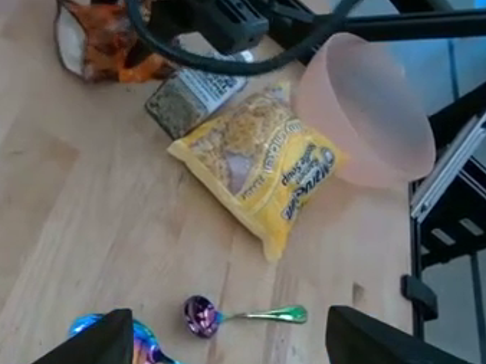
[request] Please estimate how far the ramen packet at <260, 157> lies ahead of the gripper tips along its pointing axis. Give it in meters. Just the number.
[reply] 0.272
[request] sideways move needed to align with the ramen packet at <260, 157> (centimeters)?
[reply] 5.0 right
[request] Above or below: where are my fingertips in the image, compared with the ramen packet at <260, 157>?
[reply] below
